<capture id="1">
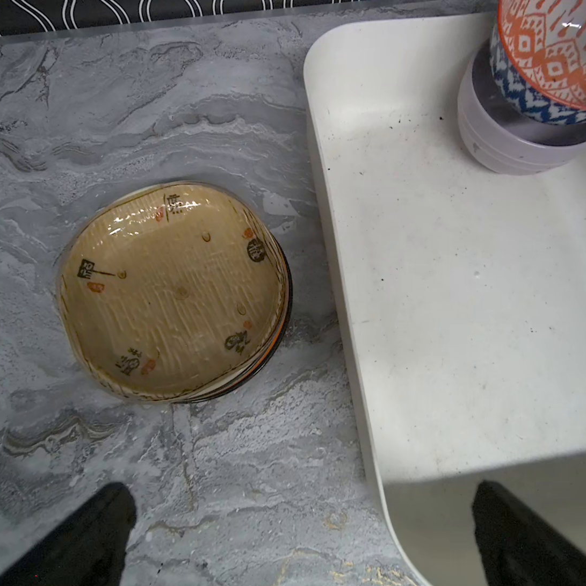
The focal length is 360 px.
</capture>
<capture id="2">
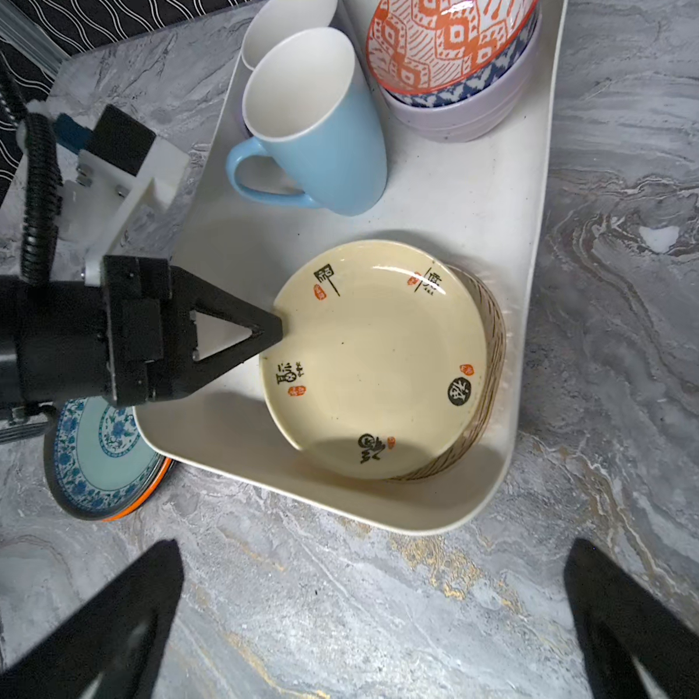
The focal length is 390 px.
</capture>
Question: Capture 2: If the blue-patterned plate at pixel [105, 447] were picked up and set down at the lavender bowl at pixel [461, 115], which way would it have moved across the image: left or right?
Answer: Right

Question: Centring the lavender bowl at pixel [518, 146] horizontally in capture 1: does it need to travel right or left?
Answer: Left

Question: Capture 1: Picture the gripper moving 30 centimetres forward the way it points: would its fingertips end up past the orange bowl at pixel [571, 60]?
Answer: Yes

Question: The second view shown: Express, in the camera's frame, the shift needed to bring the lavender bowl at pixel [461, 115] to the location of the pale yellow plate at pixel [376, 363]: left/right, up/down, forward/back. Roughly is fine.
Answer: Left 6 centimetres, then down 16 centimetres, then forward 1 centimetre

